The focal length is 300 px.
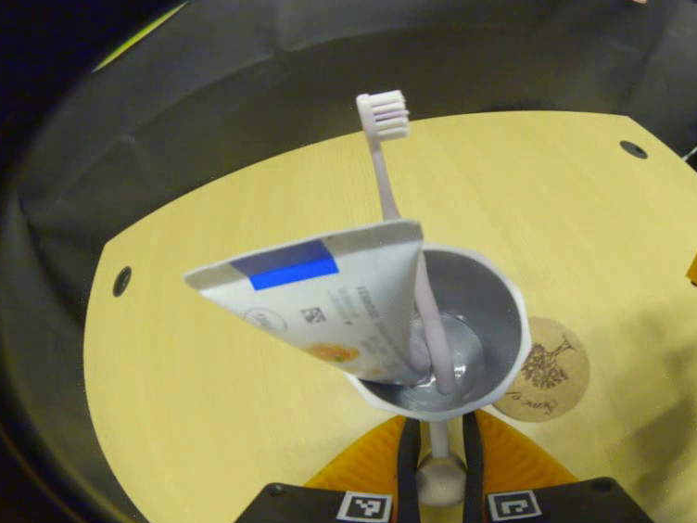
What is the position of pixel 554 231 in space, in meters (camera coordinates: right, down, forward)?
(0.223, -0.044, 0.264)

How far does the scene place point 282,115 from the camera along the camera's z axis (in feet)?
1.380

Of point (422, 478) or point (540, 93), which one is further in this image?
point (540, 93)

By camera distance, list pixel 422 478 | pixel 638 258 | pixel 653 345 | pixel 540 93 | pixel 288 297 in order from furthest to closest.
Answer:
pixel 540 93, pixel 638 258, pixel 653 345, pixel 422 478, pixel 288 297

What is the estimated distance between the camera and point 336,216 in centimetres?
35.2

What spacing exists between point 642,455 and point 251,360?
414 mm

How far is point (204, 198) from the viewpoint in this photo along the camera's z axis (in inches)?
18.42

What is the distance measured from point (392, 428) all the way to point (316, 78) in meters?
0.485

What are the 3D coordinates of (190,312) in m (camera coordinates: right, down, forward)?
(-0.209, 0.065, 0.334)

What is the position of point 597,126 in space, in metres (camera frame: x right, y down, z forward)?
(0.439, -0.320, 0.352)

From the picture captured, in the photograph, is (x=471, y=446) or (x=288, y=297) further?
(x=471, y=446)

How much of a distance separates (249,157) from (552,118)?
55.5 cm

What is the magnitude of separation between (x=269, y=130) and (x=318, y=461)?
51.3 cm

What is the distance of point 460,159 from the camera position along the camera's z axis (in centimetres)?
36.1

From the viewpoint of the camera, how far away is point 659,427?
0.110m

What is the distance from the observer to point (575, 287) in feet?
0.736

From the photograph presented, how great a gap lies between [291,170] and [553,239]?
1.259 feet

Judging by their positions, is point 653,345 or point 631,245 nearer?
point 653,345

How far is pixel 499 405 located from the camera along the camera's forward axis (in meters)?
0.191

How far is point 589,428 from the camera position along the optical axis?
0.487ft

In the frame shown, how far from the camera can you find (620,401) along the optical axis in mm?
148

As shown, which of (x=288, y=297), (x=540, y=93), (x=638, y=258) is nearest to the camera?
(x=288, y=297)

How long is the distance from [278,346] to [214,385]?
9.7 cm
